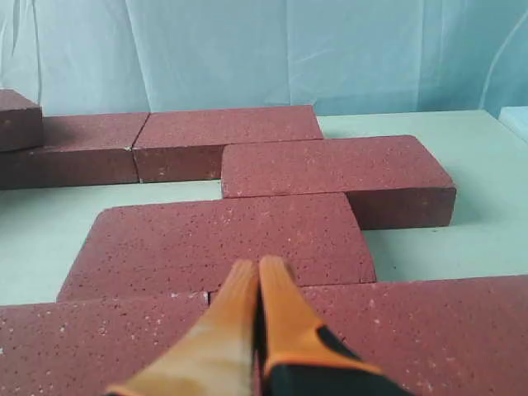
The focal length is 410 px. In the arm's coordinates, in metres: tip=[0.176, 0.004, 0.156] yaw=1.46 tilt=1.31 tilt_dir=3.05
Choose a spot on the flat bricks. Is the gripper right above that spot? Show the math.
Flat bricks: pixel (223, 239)
Spot straight below the gripper: below the image
Gap right in the image ≈ -0.040 m
Gap up in the image ≈ 0.176 m
Image right, in the arm's axes = (cos(yaw), sin(yaw)) = (cos(1.46), sin(1.46)) = (0.111, 0.994)
Image up, in the arm's axes = (-sin(yaw), cos(yaw)) = (-0.994, 0.111)
Move = gap right · image right + gap up · image up = -0.040 · (0.111, 0.994) + 0.176 · (-0.994, 0.111) = (-0.179, -0.020) m
Goal = tip + move = (0.176, 0.004) + (-0.179, -0.020) = (-0.003, -0.016) m
Distance to move = √((-0.179)² + (-0.020)²) = 0.180 m
Lined up (within 0.02 m)? 0.180 ≥ 0.02, so no
